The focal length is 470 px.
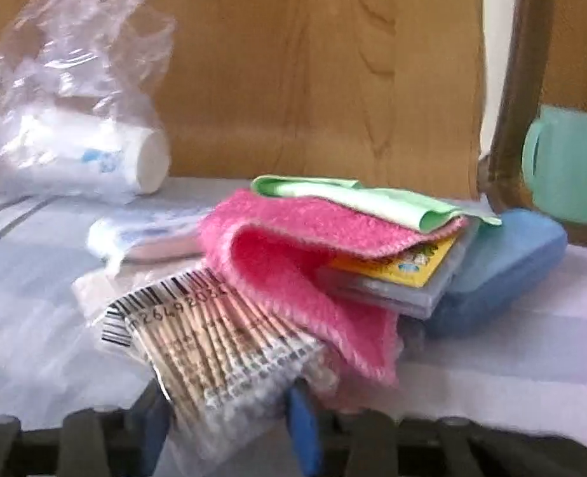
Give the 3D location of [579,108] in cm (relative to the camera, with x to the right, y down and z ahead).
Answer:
(30.7, -14.2, 41.8)

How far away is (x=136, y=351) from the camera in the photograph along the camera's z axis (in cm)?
13.6

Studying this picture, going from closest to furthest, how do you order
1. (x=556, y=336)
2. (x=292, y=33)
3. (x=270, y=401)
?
(x=270, y=401)
(x=556, y=336)
(x=292, y=33)

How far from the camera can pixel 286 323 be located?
0.147m

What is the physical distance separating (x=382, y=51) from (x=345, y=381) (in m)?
0.375

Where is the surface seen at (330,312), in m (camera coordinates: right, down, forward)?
(0.013, 0.025, 0.159)

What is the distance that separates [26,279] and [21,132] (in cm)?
18.8

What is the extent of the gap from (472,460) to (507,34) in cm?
47.6

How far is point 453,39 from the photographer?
44.1 centimetres

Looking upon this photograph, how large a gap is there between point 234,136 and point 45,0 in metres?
0.269

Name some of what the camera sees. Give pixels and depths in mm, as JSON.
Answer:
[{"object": "green mug", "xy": [567, 163], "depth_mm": 388}, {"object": "pink fluffy cloth", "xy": [294, 265], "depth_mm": 174}, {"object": "light green cloth", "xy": [370, 198], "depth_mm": 232}, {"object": "blue case", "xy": [497, 271], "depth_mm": 229}]

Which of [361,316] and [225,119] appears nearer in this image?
[361,316]

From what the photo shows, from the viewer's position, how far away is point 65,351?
8.01 inches

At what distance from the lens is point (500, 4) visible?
414mm

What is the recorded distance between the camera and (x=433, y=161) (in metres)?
0.497

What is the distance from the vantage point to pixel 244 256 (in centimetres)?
15.8

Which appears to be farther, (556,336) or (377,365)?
(556,336)

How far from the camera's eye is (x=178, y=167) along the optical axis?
529mm
